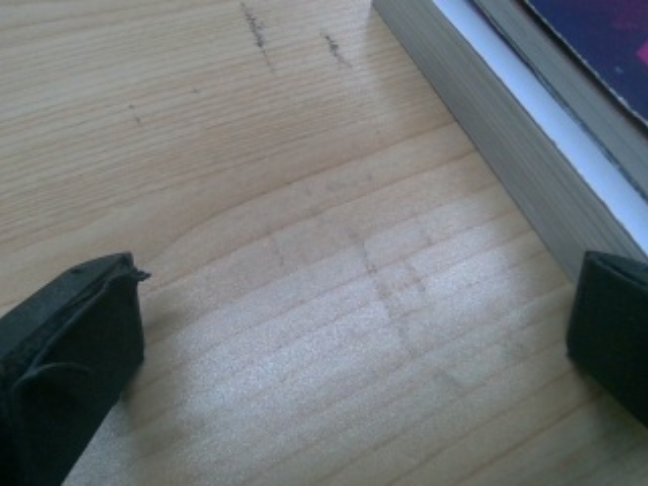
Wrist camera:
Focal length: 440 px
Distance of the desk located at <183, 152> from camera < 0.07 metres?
No.
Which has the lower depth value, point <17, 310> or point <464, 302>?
Point <17, 310>.
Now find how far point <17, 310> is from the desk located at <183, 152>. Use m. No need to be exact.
0.07 metres.
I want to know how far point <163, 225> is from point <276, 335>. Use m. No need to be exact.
0.04 metres.
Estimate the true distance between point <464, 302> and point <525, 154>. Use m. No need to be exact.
0.04 metres.
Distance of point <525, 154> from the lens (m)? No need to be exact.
0.11 metres.
